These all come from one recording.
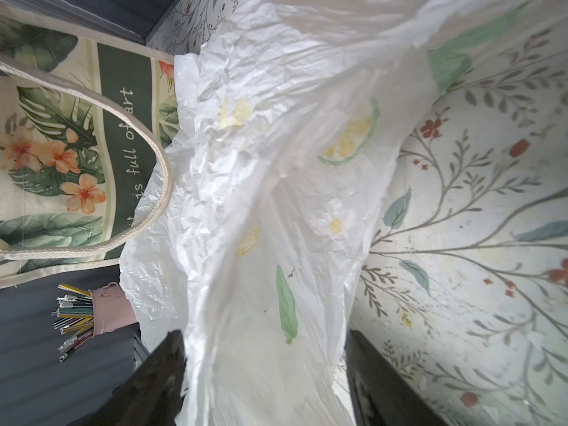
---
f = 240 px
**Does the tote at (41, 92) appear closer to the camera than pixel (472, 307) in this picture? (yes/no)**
no

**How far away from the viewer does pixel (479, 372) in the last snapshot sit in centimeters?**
approx. 16.4 centimeters

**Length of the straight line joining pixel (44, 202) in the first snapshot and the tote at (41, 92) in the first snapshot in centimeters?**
approx. 10.6 centimeters

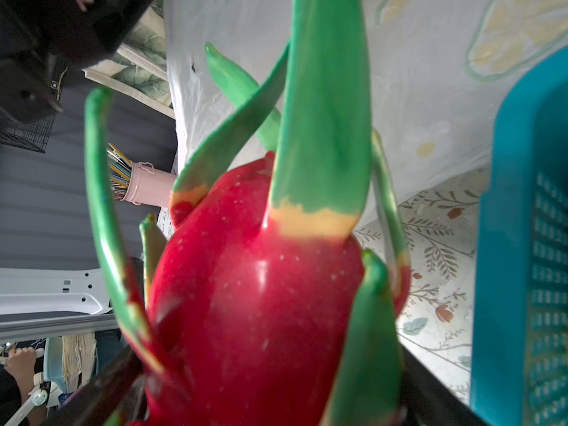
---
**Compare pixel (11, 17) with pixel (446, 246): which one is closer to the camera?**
pixel (11, 17)

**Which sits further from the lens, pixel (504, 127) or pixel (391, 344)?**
pixel (504, 127)

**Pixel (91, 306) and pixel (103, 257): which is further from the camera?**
pixel (91, 306)

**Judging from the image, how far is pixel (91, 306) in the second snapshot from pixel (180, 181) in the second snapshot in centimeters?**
approx. 41.1 centimeters

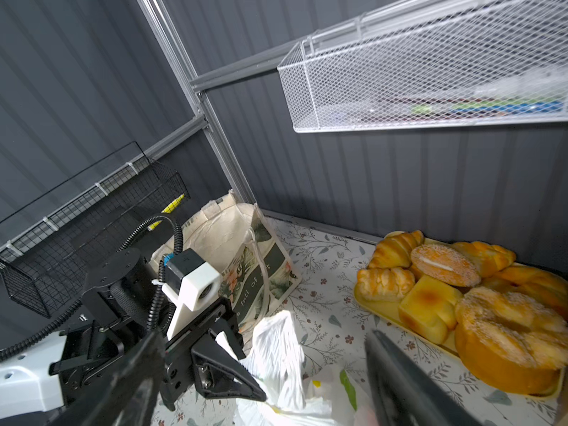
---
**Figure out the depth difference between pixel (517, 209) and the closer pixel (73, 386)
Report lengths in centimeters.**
approx. 19.8 centimeters

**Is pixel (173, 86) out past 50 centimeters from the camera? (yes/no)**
yes

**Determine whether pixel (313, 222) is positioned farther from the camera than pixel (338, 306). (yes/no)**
yes

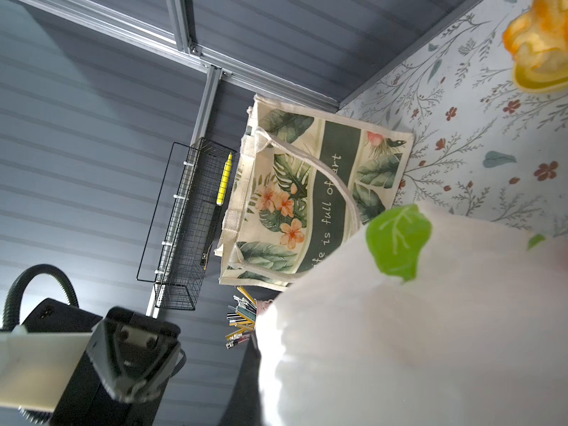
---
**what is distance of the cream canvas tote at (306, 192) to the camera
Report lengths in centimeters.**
approx. 36.4 centimeters

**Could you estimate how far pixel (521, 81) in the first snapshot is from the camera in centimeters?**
approx. 14.8 centimeters

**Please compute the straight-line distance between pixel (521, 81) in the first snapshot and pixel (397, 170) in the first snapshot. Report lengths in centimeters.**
approx. 7.8 centimeters

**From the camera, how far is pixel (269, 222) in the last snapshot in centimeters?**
approx. 32.5 centimeters

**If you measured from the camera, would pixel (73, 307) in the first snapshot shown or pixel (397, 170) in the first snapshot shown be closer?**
pixel (397, 170) in the first snapshot shown

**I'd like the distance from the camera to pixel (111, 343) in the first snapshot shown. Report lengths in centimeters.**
approx. 60.7 centimeters

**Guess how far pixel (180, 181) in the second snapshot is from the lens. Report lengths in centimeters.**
approx. 8.8 centimeters

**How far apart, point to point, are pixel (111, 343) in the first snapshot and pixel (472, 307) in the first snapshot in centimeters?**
approx. 77.6 centimeters

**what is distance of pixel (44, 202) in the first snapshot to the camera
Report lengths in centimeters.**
approx. 22.3 centimeters

